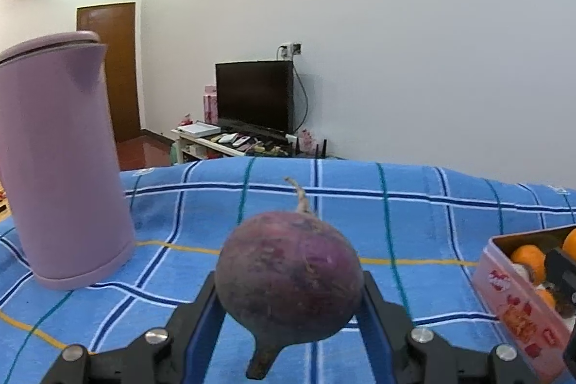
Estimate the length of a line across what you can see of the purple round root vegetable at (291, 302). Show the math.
True span: about 4.5 cm
Opposite edges: (231, 234), (324, 339)
Apparent span = sqrt((324 - 231)^2 + (339 - 234)^2) = 140 px
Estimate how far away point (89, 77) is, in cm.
19.4
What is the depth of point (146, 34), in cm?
324.1
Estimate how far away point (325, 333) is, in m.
0.087
